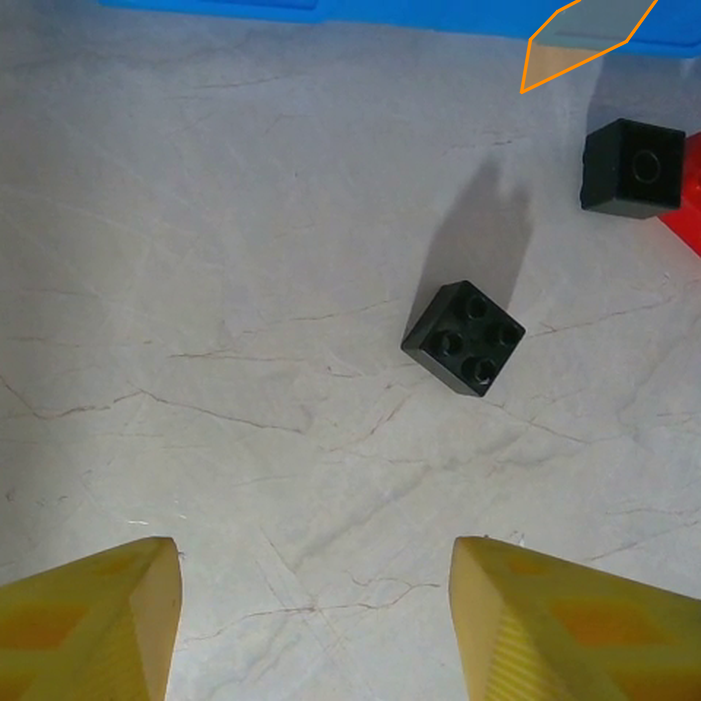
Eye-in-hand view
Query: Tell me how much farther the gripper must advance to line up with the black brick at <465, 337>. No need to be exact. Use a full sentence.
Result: The along-axis distance from the fingertips to the black brick at <465, 337> works out to 0.12 meters.
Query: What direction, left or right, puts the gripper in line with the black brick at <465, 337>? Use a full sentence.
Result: Relative to my fingers, the black brick at <465, 337> is on my right.
